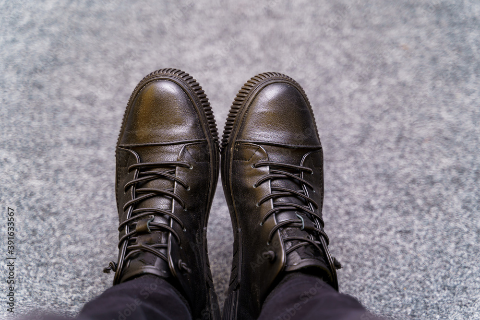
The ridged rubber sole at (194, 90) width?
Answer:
Just about 11 centimeters.
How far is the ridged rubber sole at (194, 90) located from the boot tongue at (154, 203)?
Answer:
Straight line: 13 centimeters.
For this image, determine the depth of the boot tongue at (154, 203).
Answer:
Roughly 36 centimeters.
